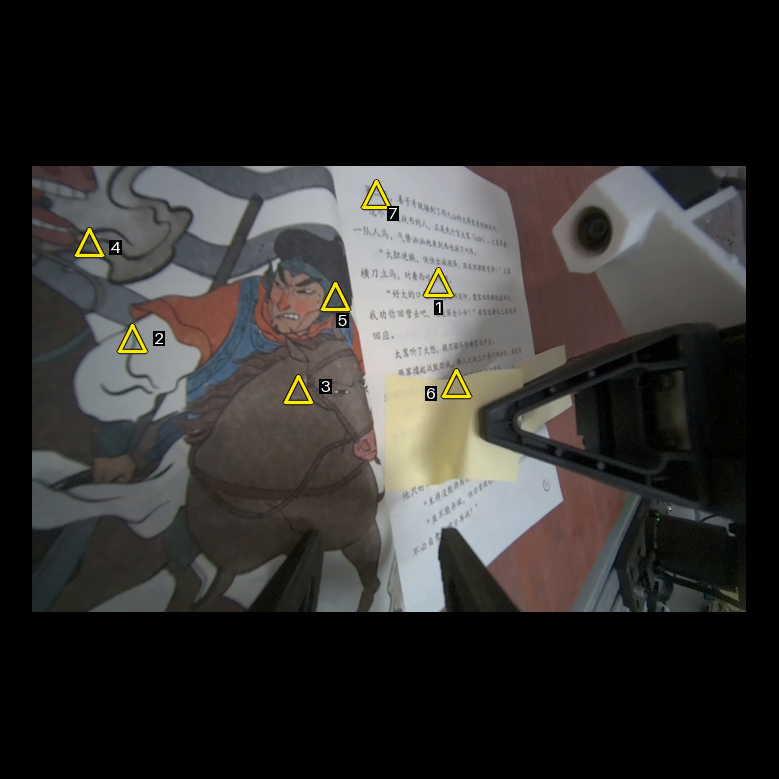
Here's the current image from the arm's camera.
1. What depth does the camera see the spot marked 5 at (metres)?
0.101 m.
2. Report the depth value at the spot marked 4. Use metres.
0.068 m.
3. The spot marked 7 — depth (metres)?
0.115 m.
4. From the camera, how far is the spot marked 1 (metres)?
0.135 m.
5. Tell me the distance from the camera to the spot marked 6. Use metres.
0.138 m.
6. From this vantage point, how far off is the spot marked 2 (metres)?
0.071 m.
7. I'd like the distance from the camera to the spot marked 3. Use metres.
0.093 m.
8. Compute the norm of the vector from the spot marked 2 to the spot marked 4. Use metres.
0.025 m.
